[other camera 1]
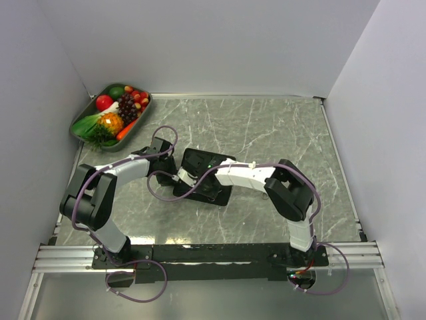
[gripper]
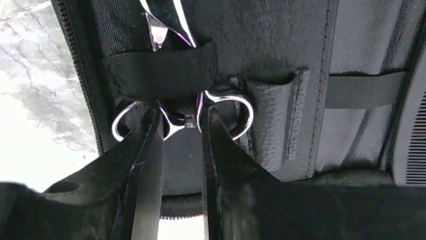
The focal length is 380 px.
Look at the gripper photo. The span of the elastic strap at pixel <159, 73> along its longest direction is 0.04 m.
